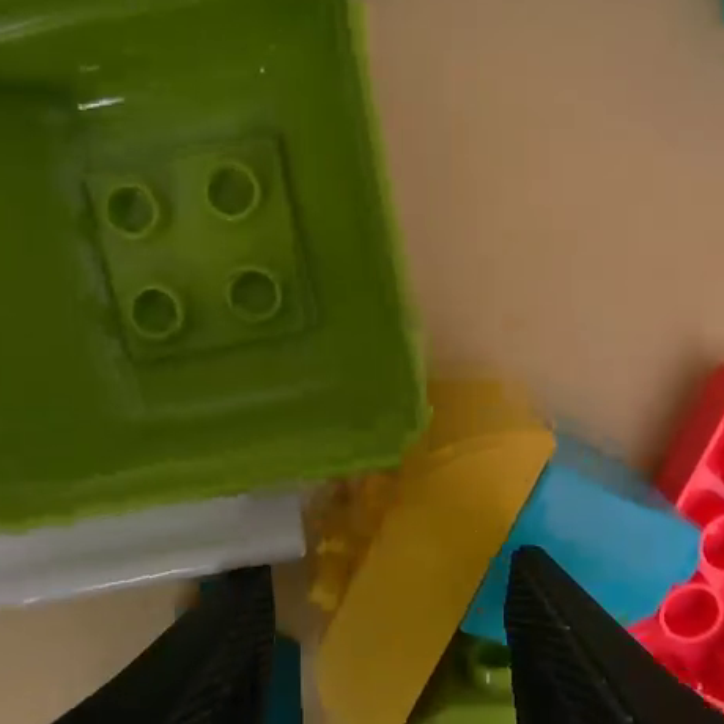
(1) In the photo, do the fingertips sit to the right or to the left of the light blue block located at (595, 528)?
Solution: left
(2) is the robot hand on the right or left of the green open box located at (156, 295) in this shot?
Solution: right
(3) Relative to the green open box located at (156, 295), where is the yellow sloped block located at (416, 584) along the camera's left/right, up/down and forward/back axes?
Solution: right by 4.6 cm, down by 4.8 cm and back by 1.0 cm
(4) Using the light blue block located at (595, 528) as the anchor, which vertical direction in the image is the green open box located at (156, 295)? Answer up or down.
Solution: up
